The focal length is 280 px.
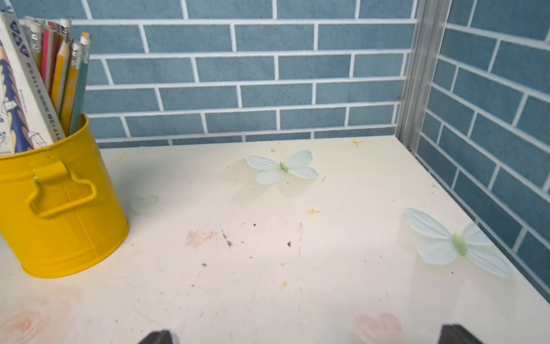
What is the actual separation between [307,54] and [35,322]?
0.429 meters

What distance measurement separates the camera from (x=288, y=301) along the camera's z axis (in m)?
0.242

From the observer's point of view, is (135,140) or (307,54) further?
(135,140)

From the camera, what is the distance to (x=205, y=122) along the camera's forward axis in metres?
0.501

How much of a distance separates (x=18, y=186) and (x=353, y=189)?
1.114 feet

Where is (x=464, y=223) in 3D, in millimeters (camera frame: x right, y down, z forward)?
(224, 58, 311)

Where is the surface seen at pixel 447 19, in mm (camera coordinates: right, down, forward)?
(272, -222, 422)

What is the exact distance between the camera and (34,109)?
242mm

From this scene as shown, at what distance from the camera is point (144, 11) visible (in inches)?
16.74

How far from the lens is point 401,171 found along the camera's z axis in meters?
0.415

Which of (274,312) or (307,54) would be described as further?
(307,54)

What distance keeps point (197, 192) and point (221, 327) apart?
7.42 inches

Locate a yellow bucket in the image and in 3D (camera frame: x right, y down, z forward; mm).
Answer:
(42,206), at (-190, 27, 247)

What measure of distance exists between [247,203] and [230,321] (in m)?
0.148

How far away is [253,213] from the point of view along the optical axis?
342 mm

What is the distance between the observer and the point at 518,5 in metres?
0.315

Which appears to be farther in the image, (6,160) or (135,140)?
(135,140)

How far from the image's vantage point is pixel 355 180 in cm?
39.6
